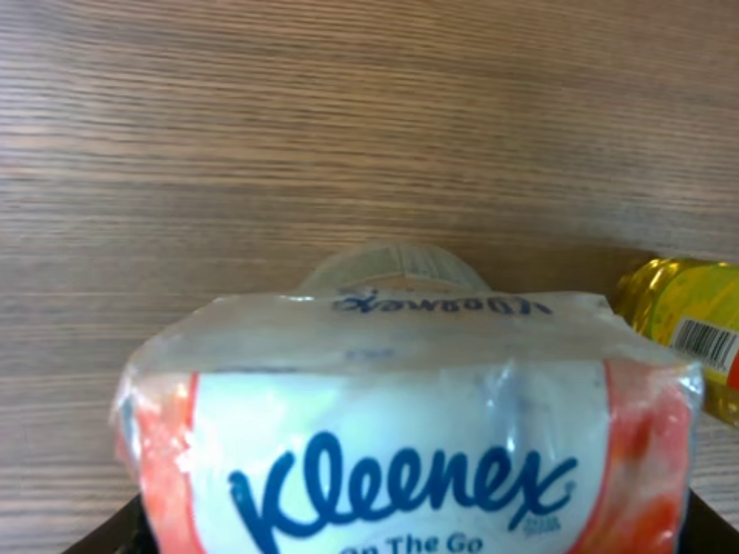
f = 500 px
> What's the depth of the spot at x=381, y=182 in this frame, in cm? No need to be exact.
22 cm
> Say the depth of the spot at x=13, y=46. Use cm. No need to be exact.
20 cm
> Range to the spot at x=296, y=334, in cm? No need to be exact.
7 cm
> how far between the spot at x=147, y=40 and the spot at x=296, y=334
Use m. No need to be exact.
0.19 m
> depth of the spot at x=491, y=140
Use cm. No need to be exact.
22 cm
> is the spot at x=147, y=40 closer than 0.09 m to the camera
nope
